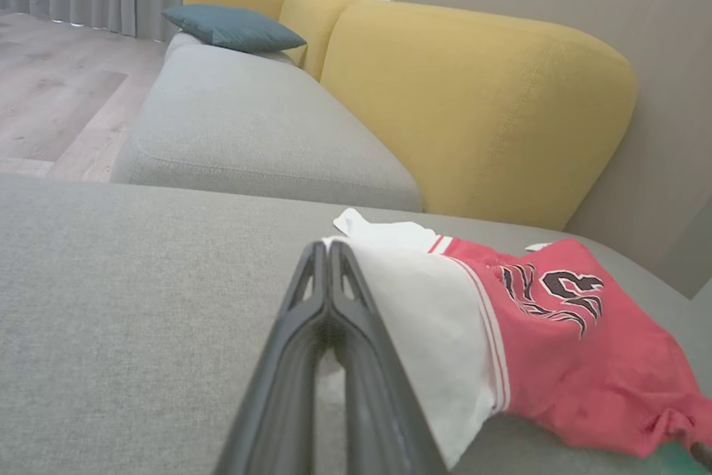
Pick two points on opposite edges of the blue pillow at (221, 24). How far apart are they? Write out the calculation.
Real size ≈ 64.7 cm
Edges: (163, 13), (305, 42)
Apparent size = √((305 - 163)² + (42 - 13)²) = 145 px
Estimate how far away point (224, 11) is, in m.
1.638
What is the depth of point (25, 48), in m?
2.020
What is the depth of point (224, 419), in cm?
19.8
